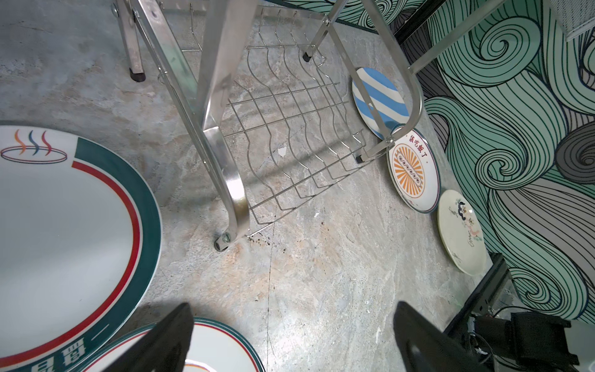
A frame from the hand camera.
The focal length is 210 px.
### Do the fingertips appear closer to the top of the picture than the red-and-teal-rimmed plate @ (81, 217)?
no

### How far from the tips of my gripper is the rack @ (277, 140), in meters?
0.281 meters

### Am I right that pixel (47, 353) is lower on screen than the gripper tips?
yes

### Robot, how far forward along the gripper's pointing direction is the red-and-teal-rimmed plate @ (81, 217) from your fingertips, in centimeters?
11.1 centimeters

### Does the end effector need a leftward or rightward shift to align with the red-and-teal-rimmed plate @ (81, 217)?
left

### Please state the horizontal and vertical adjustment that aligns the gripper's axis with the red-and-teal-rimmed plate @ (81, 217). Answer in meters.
left: 0.203 meters, then down: 0.024 meters

